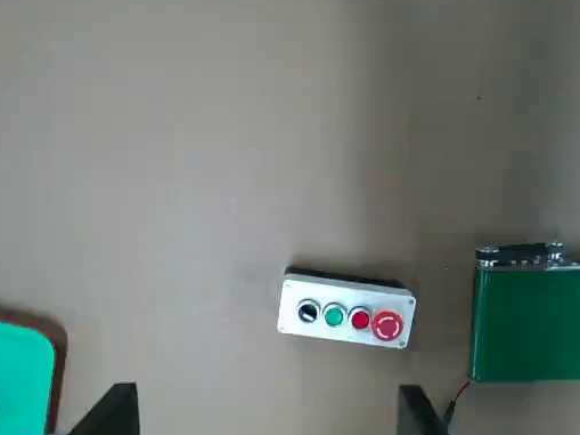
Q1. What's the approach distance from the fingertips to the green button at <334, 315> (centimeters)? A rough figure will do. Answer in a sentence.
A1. For the fingertips to be even with the green button at <334, 315>, the arm must advance 39 cm.

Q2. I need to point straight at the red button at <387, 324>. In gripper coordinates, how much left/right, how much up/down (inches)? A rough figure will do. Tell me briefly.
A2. Shift 5 in to the right and 4 in down.

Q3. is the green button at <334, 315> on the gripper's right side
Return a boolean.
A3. True

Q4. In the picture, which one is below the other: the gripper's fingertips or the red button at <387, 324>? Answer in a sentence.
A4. The gripper's fingertips appear below the red button at <387, 324> in the picture.

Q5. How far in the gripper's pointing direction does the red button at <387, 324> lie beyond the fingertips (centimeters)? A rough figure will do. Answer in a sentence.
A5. To be level with the red button at <387, 324>, the gripper must still advance 38 cm.

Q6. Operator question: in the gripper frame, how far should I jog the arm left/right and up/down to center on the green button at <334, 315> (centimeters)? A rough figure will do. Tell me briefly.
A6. Move 5 cm to the right and 8 cm down.

